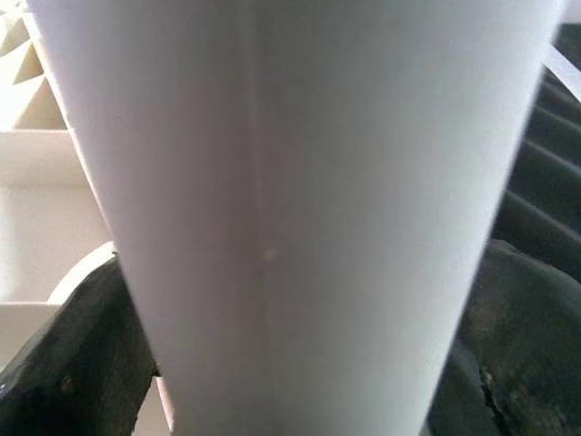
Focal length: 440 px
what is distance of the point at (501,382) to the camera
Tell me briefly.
Maybe 7.4 centimeters.

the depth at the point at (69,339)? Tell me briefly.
Close to 6.1 centimeters.

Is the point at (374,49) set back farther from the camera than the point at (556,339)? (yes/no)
no

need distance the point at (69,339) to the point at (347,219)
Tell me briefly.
About 4.3 centimeters.

